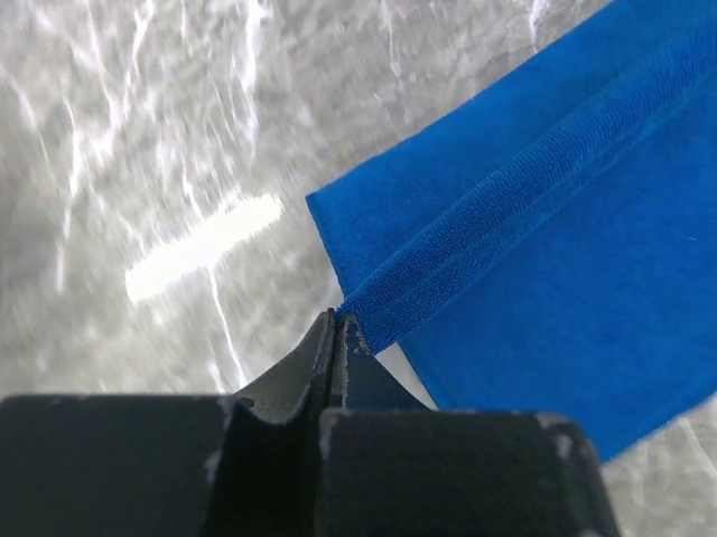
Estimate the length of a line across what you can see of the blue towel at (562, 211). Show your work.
Real size: about 22.4 cm
Endpoints: (485, 90), (688, 407)
Size in the image = sqrt((688 - 485)^2 + (407 - 90)^2) = 376 px
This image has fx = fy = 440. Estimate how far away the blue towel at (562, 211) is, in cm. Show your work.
Distance = focal length * real size / size in the image = 440 * 22.4 / 376 = 26.2 cm
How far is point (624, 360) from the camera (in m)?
0.25
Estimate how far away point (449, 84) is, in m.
0.23
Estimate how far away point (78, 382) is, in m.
0.23
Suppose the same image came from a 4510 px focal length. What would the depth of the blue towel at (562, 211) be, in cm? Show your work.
Distance = focal length * real size / size in the image = 4510 * 22.4 / 376 = 268.7 cm
